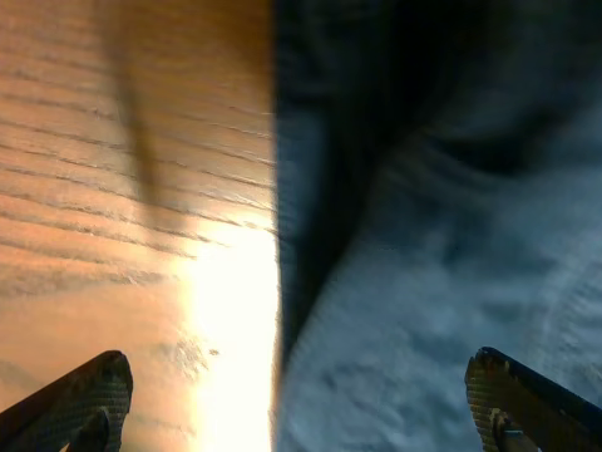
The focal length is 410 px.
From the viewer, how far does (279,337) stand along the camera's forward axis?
0.15m

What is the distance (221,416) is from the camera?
16.3 cm

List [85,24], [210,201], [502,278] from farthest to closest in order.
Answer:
1. [502,278]
2. [210,201]
3. [85,24]

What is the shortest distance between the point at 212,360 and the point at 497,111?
0.13 metres

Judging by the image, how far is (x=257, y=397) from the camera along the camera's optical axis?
0.16m

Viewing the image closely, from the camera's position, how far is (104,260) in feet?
0.43

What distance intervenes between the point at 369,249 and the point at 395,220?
0.043 feet

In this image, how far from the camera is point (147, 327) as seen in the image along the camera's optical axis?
0.466 ft

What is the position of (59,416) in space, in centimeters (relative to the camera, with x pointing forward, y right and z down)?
(6.9, -4.1, 3.3)

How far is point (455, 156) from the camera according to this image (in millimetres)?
126

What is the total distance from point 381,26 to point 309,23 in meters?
0.02

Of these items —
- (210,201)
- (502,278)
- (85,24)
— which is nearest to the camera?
(85,24)

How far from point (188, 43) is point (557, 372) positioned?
187 mm

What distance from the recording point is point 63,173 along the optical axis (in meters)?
0.12

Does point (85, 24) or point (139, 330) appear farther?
point (139, 330)

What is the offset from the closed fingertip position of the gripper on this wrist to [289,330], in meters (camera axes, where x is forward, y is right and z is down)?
(0.053, -0.003, 0.004)

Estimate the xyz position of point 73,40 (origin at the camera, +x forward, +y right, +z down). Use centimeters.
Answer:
(10.3, -5.8, -4.7)

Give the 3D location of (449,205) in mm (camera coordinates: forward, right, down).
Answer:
(133, 48, -7)

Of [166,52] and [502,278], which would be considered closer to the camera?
[166,52]

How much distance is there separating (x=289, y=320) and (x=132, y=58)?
0.10 meters

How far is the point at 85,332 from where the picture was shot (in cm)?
14.0

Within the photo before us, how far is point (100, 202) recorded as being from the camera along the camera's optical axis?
0.400 feet

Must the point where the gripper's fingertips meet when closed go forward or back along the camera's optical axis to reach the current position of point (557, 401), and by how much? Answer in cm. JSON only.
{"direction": "back", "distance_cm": 2.9}

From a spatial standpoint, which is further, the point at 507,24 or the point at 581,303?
the point at 581,303

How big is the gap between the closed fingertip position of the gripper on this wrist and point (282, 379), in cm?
6.8

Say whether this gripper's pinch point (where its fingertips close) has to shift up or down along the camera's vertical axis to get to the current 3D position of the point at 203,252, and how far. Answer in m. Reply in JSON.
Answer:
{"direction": "up", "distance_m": 0.025}

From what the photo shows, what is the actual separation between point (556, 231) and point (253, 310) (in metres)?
0.11
